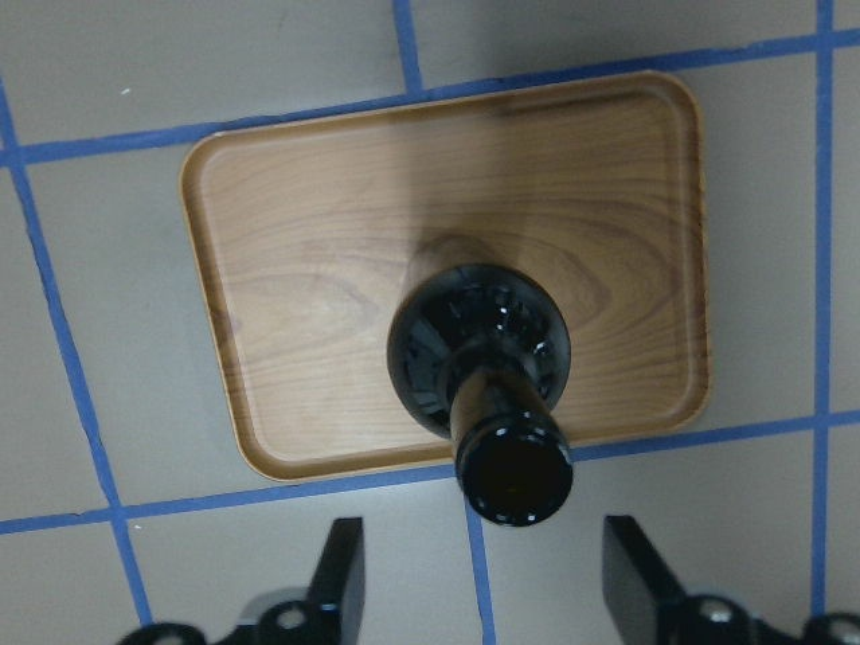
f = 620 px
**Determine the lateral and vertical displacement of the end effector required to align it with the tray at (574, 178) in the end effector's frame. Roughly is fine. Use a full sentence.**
The in-plane displacement from the gripper axis to the tray at (574, 178) amounts to 73 mm to the right and 123 mm up.

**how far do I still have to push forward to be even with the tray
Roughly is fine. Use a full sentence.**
The remaining forward travel before the fingers are even with the tray is 230 mm.

